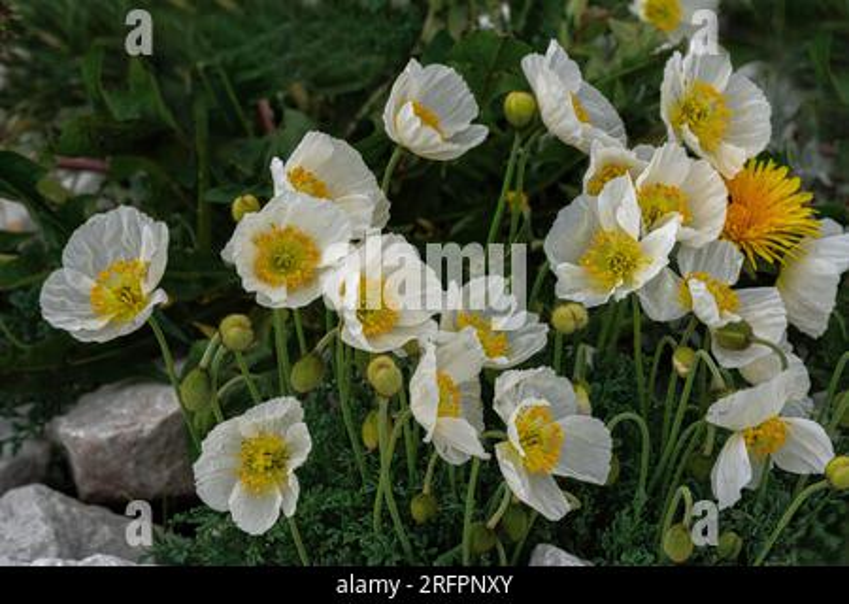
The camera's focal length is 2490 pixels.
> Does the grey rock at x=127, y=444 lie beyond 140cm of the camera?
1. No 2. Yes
1.
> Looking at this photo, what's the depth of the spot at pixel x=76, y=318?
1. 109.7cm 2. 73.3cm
2.
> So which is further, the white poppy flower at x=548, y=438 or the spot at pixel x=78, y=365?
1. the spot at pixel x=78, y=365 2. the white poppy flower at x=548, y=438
1.
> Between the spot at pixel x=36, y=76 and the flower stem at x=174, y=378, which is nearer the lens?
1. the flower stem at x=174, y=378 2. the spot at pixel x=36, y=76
1.
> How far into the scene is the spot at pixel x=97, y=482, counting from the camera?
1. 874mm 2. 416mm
1.
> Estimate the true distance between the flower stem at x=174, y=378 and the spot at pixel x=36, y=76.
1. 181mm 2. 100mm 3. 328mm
3.
